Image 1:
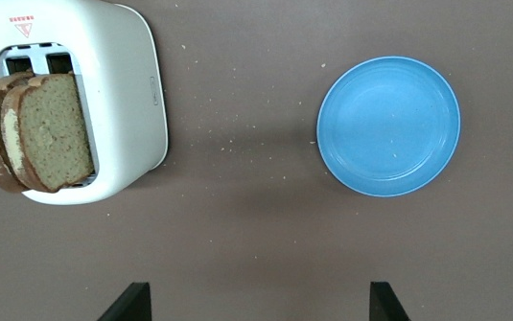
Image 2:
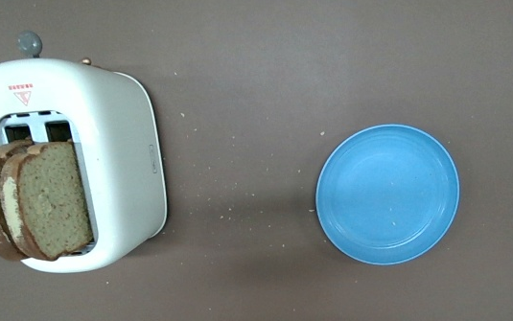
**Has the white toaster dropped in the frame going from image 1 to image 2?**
yes

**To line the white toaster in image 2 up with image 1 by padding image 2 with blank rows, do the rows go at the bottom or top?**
bottom

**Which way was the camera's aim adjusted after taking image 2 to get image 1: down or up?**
down

